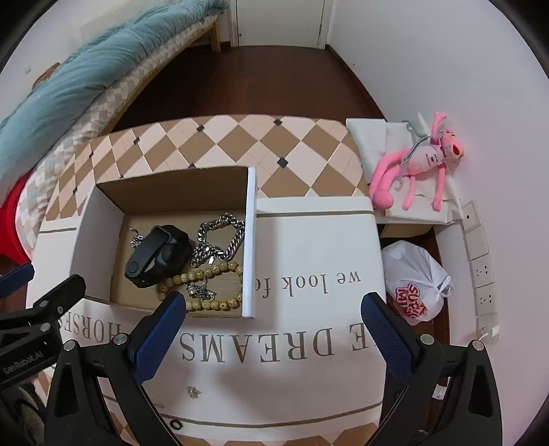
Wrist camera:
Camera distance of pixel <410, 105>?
About 0.658 meters from the camera.
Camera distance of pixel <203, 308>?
About 0.188 meters from the camera.
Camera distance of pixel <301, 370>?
About 0.171 meters from the camera.
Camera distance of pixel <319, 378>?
About 0.167 meters from the camera.
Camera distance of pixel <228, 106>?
About 1.002 meters from the camera.
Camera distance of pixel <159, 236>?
About 0.169 meters from the camera.
